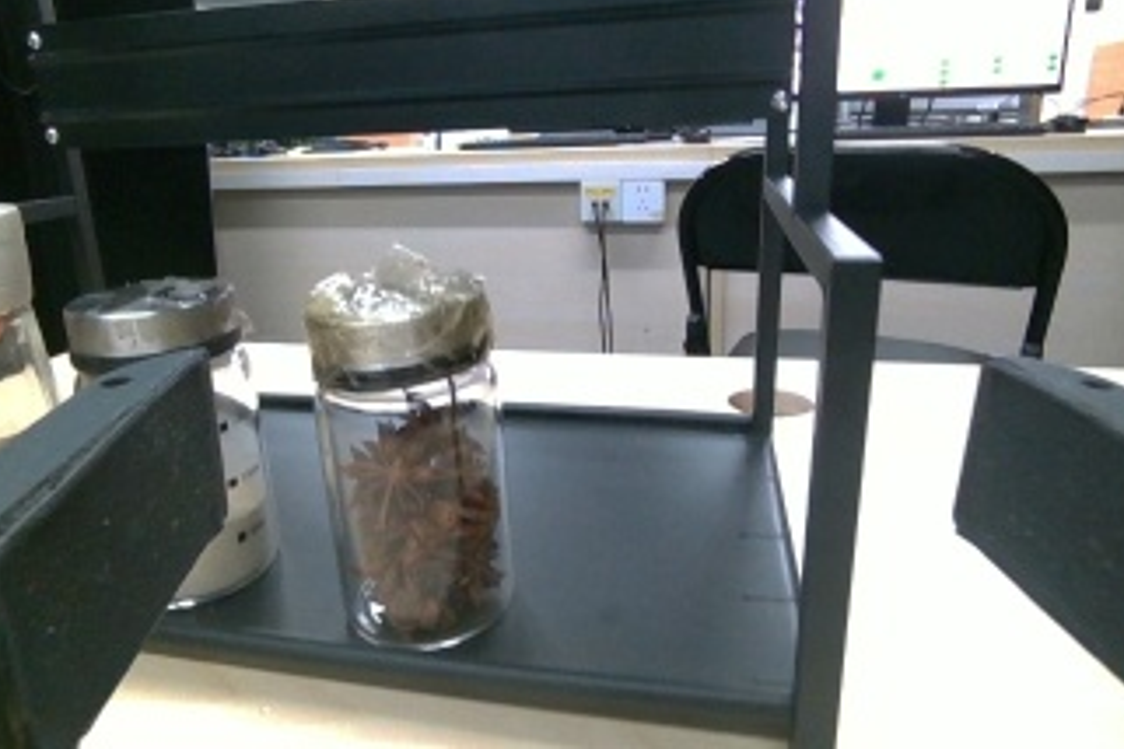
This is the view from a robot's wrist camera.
Input: narrower than 10 cm, the wrap-sealed spice jar near (397, 320)?
Output: yes
Input: Guess the length of the wrap-sealed spice jar near (397, 320). Report lengths in centimetres.
Output: Best guess, 12.6 cm.
